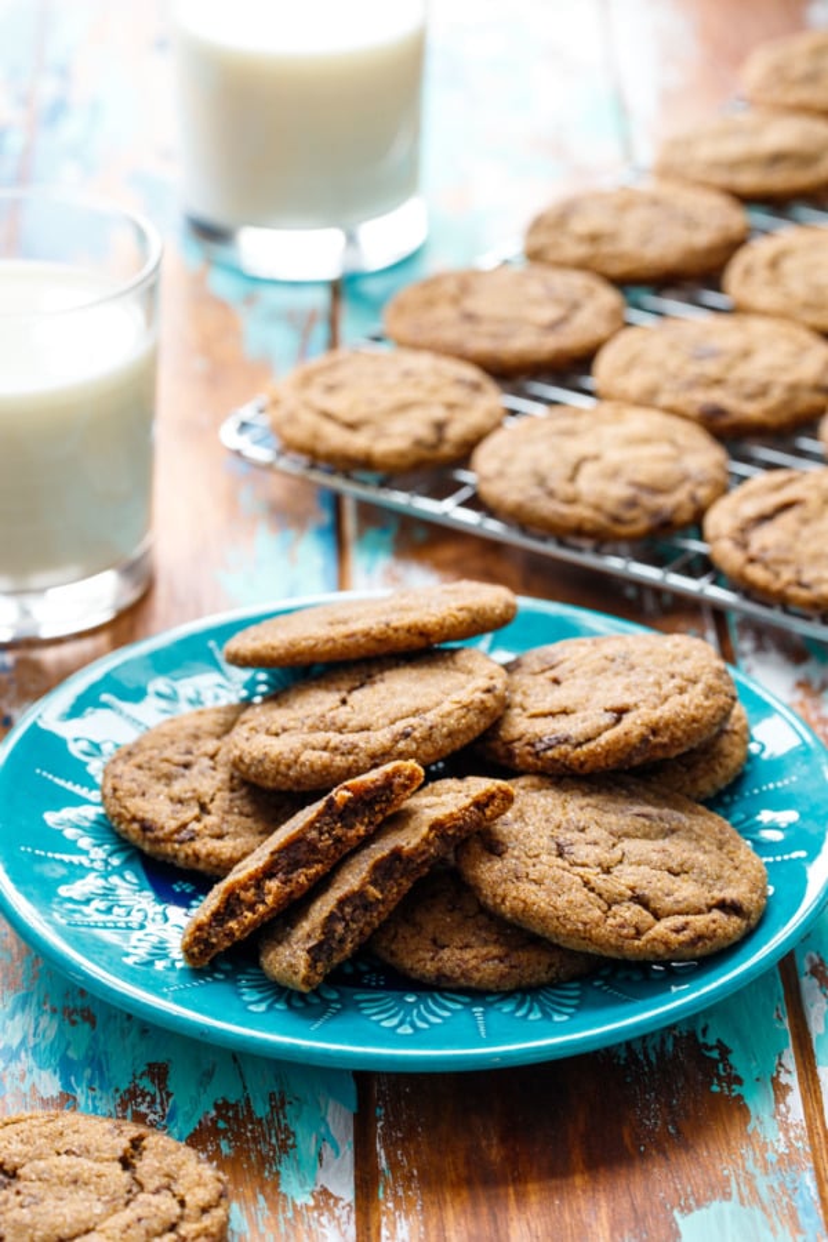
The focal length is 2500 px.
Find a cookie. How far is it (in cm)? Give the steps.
Location: (617, 868)
Endpoints: (462, 843), (766, 896)
Span in the image = sqrt((766 - 462)^2 + (896 - 843)^2) = 309 px
True span: about 7.8 cm
Distance from the camera = focal length * true span / span in the image = 2500 * 7.8 / 309 = 63.1 cm
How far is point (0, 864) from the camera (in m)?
0.649
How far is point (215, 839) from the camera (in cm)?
65.6
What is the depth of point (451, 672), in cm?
67.7
